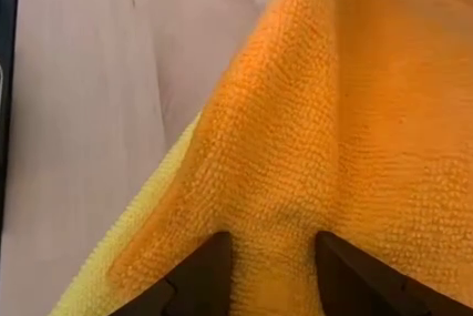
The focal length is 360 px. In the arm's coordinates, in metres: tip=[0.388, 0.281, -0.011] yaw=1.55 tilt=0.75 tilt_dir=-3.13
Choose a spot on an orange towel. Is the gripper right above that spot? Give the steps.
Orange towel: pixel (273, 232)
Going straight down, the gripper lands at: (278, 244)
Offset right in the picture ≈ -0.002 m
Offset up in the picture ≈ 0.002 m
Picture right, in the arm's axes = (cos(yaw), sin(yaw)) = (cos(1.55), sin(1.55)) = (0.021, 1.000)
Picture up, in the arm's axes = (-sin(yaw), cos(yaw)) = (-1.000, 0.021)
Move = offset right * picture right + offset up * picture up = -0.002 * (0.021, 1.000) + 0.002 * (-1.000, 0.021) = (-0.002, -0.002) m
Goal = tip + move = (0.388, 0.281) + (-0.002, -0.002) = (0.386, 0.279) m
Distance to move = sqrt((-0.002)^2 + (-0.002)^2) = 0.003 m
Lined up (within 0.02 m)? 0.003 < 0.02, so yes
